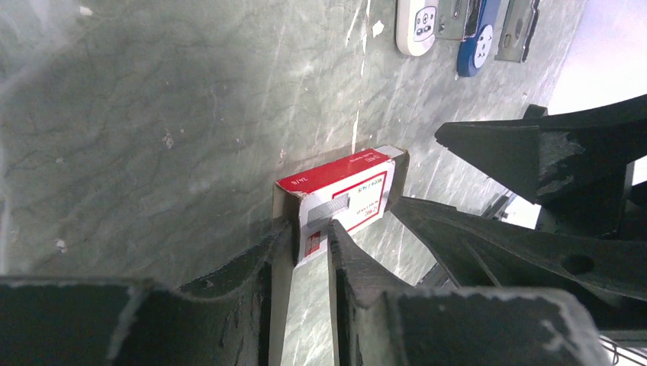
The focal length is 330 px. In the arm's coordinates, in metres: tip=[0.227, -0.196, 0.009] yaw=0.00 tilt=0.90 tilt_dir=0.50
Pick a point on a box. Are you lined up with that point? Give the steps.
Box: at (342, 191)
Spot straight below the gripper: (309, 223)
Offset right in the picture ≈ 0.016 m
Offset up in the picture ≈ 0.013 m
Picture right, in the arm's axes = (cos(yaw), sin(yaw)) = (cos(0.00), sin(0.00)) = (1.000, 0.000)
Picture up, in the arm's axes = (-sin(yaw), cos(yaw)) = (0.000, 1.000)
Move = offset right × picture right + offset up × picture up = 0.016 × (1.000, 0.000) + 0.013 × (0.000, 1.000) = (0.016, 0.013) m
Goal = tip + move = (0.227, -0.196) + (0.016, 0.013) = (0.243, -0.183) m
Distance to move = √(0.016² + 0.013²) = 0.021 m
Lined up (within 0.02 m)? 0.021 ≥ 0.02, so no
